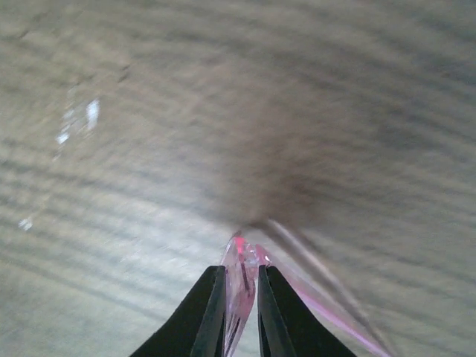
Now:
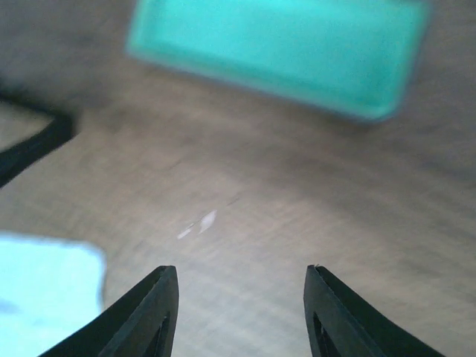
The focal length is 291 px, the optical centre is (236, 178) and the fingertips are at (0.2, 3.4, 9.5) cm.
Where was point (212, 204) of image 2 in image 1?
[97, 82]
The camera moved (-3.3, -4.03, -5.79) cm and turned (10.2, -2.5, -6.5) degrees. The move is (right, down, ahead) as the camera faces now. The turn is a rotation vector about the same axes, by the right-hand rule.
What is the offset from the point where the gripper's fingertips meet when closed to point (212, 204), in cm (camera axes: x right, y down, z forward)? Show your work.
Match in image 1: (97, 82)
Lens distortion: small
With the camera's turn undone = (97, 82) rotated by (-10.2, 2.5, 6.5) degrees = (126, 125)
Parallax in x = 126 - 212 = -86 px
Pixels from centre = 126 - 236 = -110 px
Depth = (focal length * move right - pixels from centre * move ahead) / parallax = (291 * (-3.3) - (-110) * (-5.79)) / (-86) = (-960.3 - 636.9) / (-86) = -1597.2 / (-86) = 18.6 cm
Right of the camera = (x - centre x) * depth / focal length = (212 - 236) * 18.6 / 291 = -1.5 cm
Down from the camera = (y - centre y) * depth / focal length = (204 - 178) * 18.6 / 291 = 1.7 cm
Offset = (right, down, depth) - fingertips = (-1.5, 1.7, 18.6) - (0.2, 3.4, 9.5) = (-1.7, -1.7, 9.1) cm
Is that point where the fingertips would close? no
